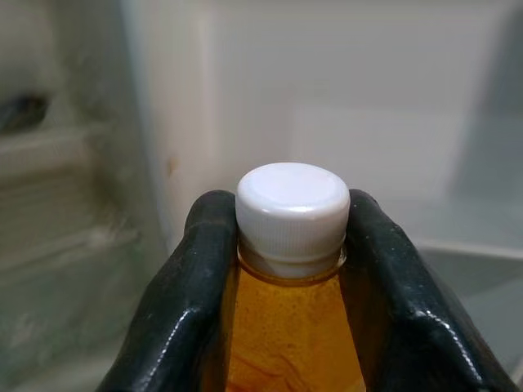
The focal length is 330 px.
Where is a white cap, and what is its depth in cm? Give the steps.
Pixel: (292, 203)
Edges: (236, 213), (348, 213)
Span in pixels = 348 - 236 = 112 px
True span ≈ 2.6 cm
Distance from the camera = focal length · true span / span in pixels = 330 · 2.6 / 112 = 7.7 cm
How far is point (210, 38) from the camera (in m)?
0.258
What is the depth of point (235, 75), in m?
0.268
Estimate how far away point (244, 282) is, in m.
0.081
